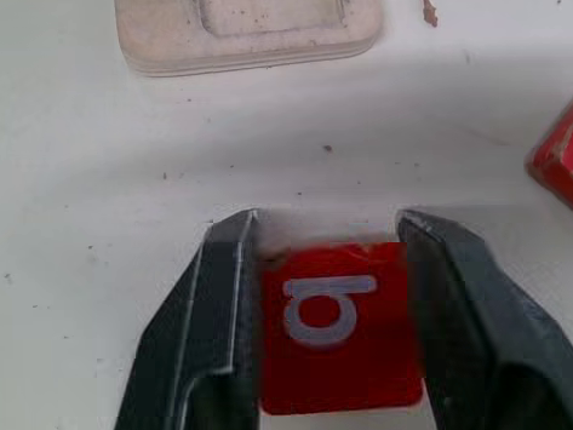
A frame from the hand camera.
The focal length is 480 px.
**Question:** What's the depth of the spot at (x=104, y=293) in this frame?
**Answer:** 9.8 cm.

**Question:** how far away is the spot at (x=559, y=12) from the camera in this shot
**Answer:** 11.7 cm.

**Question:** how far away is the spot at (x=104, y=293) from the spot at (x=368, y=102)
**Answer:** 7.1 cm.

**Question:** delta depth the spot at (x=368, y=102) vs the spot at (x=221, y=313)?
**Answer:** 4.2 cm.

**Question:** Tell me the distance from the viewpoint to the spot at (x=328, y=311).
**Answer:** 9.7 cm.

